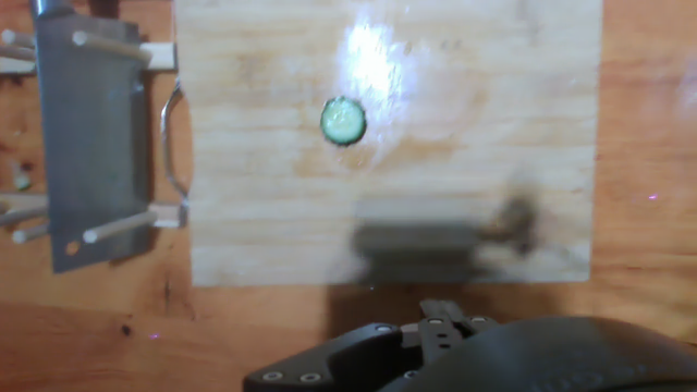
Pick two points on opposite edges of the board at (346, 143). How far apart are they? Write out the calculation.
True size ≈ 32.3 cm
Opposite edges: (194, 143), (595, 143)
Apparent size = 595 − 194 = 401 px
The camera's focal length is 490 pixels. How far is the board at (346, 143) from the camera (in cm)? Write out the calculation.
Distance from the camera = focal length × true size / apparent size = 490 × 32.3 / 401 = 39.5 cm
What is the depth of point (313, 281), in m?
0.419
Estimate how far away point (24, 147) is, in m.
0.427
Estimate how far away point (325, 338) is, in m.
0.438
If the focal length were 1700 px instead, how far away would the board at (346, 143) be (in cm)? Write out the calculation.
Distance from the camera = focal length × true size / apparent size = 1700 × 32.3 / 401 = 136.9 cm
